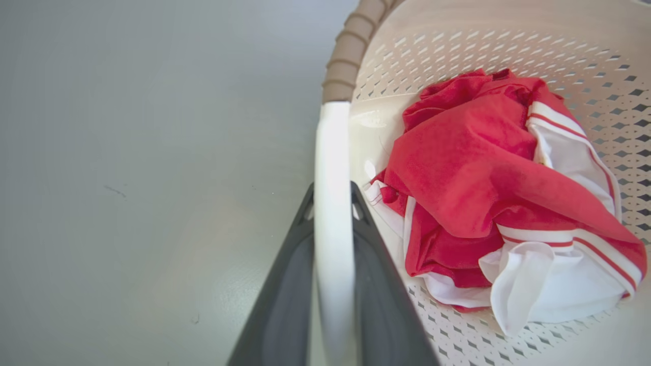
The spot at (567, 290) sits six inches from the camera.
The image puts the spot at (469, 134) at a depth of six inches.
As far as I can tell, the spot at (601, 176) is seven inches from the camera.
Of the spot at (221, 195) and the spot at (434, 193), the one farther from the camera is the spot at (221, 195).
